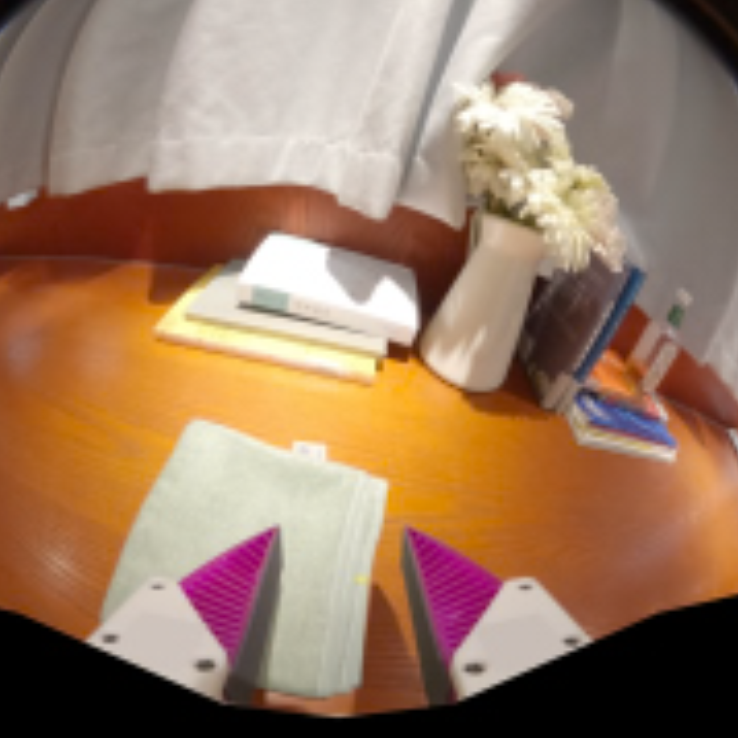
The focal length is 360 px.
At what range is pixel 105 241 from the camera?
0.52m

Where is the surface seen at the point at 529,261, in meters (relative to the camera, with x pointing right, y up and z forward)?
(0.190, 0.127, 0.380)

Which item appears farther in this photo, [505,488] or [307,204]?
[307,204]

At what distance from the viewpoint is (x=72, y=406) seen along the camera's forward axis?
0.919 feet

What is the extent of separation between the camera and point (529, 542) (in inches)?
11.67

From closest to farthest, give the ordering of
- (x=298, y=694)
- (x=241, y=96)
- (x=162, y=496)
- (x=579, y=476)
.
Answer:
(x=298, y=694) → (x=162, y=496) → (x=241, y=96) → (x=579, y=476)

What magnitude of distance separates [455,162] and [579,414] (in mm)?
370

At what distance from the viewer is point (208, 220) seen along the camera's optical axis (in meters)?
0.51

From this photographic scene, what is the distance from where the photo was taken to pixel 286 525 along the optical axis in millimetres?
252

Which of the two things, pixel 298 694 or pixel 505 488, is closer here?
pixel 298 694

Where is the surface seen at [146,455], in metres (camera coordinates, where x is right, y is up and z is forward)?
(-0.197, -0.075, 0.271)

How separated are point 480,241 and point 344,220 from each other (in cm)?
21.3

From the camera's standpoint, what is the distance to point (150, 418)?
0.991 feet

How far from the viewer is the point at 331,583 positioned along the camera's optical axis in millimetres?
225

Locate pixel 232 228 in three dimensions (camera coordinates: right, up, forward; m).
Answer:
(-0.213, 0.229, 0.521)

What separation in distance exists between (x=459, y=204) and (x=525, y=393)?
0.921 ft

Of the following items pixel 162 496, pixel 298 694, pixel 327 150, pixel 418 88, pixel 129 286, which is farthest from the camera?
pixel 129 286

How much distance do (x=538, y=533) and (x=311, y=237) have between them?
0.50 m

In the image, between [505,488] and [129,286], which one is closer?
[505,488]

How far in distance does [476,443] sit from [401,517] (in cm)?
13.8

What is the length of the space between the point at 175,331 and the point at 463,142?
38.7cm

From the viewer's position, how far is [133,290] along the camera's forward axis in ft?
1.53

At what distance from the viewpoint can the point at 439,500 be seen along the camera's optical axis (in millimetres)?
315
